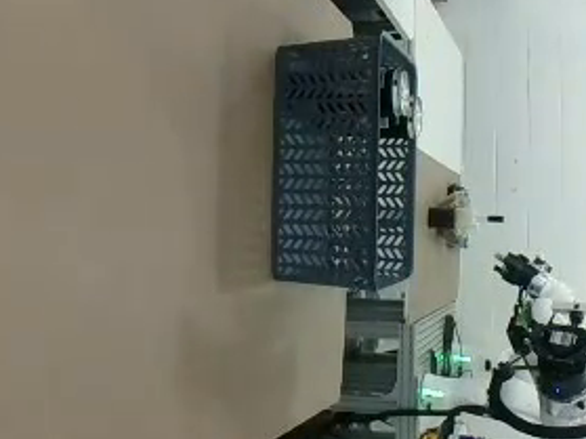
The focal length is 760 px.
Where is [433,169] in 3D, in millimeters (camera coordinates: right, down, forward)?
(529, -196, 2833)

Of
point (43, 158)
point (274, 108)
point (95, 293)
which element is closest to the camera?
point (43, 158)

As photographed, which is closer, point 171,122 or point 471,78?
point 171,122

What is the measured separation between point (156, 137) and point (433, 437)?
2.53 m

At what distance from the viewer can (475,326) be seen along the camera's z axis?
4.34m

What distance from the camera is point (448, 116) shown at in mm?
3131

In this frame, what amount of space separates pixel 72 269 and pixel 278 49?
455mm

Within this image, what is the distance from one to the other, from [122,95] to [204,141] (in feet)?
0.47

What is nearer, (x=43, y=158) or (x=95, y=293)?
(x=43, y=158)

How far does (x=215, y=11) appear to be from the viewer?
722 mm

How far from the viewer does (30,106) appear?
0.47 metres

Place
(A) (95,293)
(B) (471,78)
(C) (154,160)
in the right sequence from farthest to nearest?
1. (B) (471,78)
2. (C) (154,160)
3. (A) (95,293)

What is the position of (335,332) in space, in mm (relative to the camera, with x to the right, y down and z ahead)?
(62, 168, 1121)

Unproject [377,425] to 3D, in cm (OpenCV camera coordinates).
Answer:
(34.3, 84.1, 301.6)

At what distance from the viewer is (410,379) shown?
8.682ft

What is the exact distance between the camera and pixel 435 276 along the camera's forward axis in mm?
2970

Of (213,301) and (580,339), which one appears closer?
(213,301)

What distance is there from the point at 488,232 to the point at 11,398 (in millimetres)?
4248

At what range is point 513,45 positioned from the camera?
4.56 m

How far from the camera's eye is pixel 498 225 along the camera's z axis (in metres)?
4.46

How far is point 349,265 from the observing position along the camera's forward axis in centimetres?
84.8

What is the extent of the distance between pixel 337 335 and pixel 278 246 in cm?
30.0

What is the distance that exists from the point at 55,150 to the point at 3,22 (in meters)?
0.10
